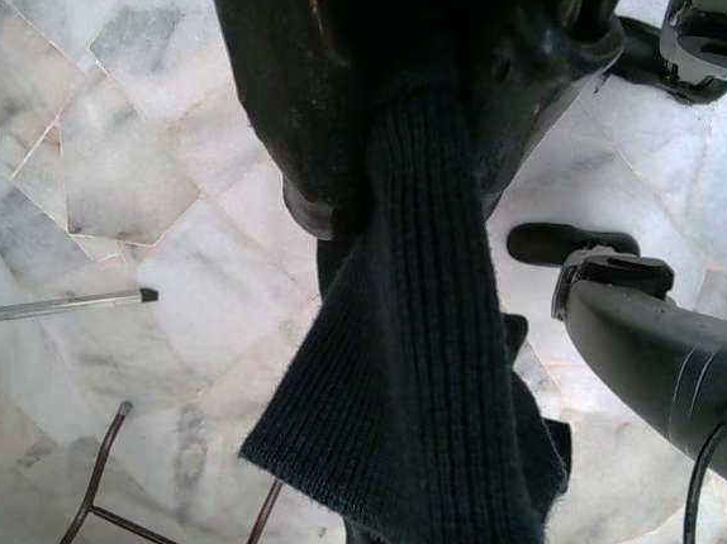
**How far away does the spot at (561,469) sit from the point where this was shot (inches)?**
3.3 inches

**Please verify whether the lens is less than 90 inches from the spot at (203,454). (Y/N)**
Y

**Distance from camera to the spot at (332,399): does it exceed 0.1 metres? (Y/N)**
N

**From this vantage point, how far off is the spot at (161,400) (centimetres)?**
99.6 centimetres

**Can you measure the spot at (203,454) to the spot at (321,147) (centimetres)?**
109.5 centimetres

